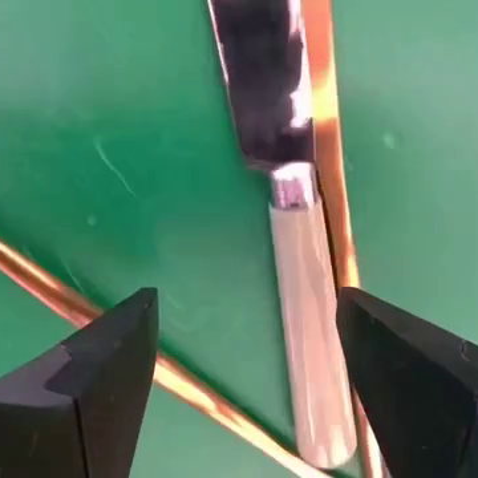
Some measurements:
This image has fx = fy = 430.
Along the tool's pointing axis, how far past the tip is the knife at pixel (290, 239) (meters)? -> It's 0.013 metres.
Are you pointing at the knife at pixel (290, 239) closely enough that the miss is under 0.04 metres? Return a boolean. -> true
